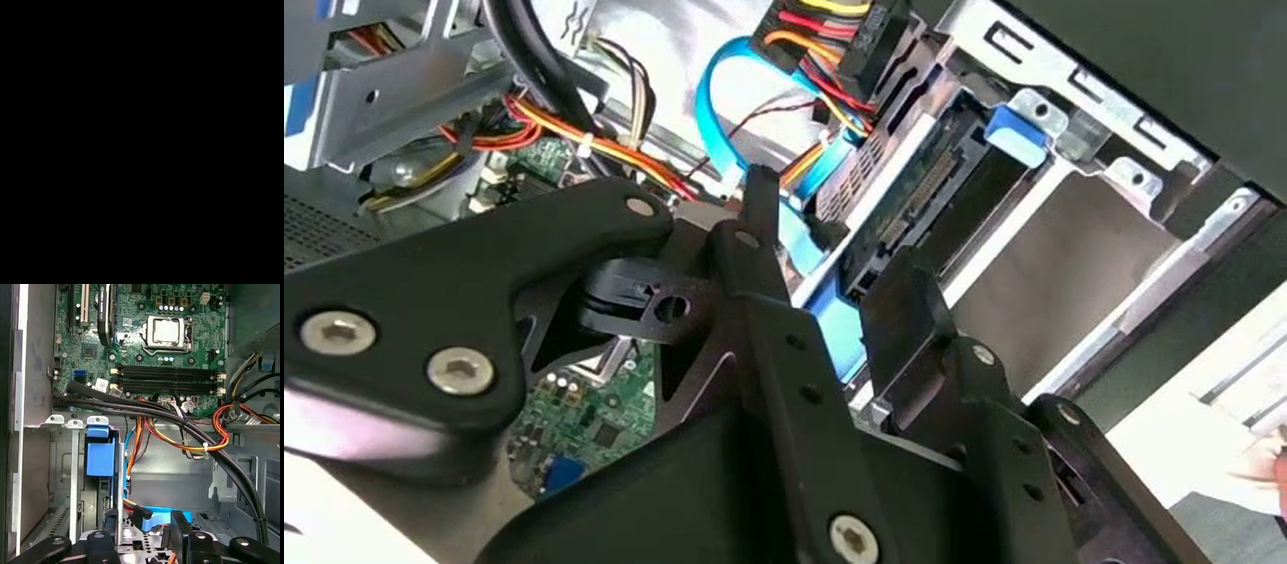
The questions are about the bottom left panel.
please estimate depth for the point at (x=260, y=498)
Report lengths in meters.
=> Looks like 0.245 meters.
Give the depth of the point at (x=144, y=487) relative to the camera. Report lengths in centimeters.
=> The depth is 34.4 centimeters.
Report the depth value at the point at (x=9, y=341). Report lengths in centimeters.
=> 16.4 centimeters or so.
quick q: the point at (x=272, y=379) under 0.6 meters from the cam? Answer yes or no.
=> yes
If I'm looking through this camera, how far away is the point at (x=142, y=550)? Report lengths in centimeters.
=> Looks like 23.6 centimeters.
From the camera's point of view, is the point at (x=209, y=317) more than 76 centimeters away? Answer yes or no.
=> no
